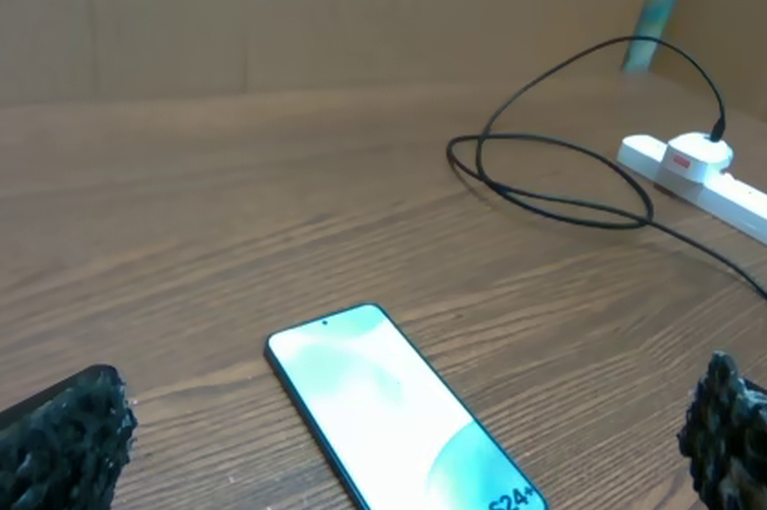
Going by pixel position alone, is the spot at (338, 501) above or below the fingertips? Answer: below
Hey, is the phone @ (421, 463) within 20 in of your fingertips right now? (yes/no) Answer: yes
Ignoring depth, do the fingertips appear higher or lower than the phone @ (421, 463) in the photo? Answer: higher
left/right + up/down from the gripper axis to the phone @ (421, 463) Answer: right 0.1 in and down 6.5 in
